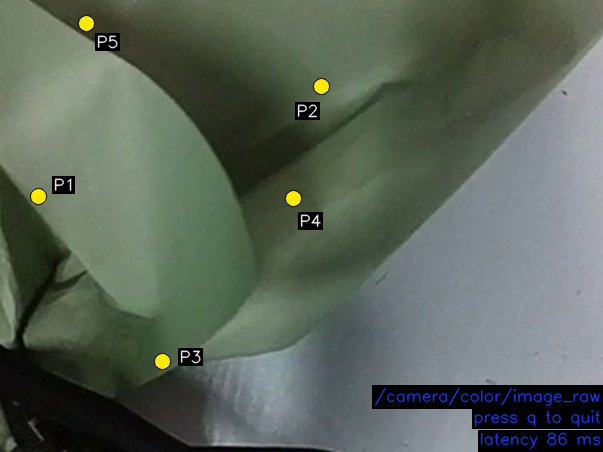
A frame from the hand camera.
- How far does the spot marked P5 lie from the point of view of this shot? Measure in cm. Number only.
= 12.4
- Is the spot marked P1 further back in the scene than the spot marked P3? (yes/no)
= No
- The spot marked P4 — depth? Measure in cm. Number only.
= 12.2
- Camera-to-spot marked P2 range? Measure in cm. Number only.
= 12.8
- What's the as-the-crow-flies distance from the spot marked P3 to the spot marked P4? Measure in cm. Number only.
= 4.6
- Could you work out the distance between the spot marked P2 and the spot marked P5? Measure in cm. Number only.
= 5.5
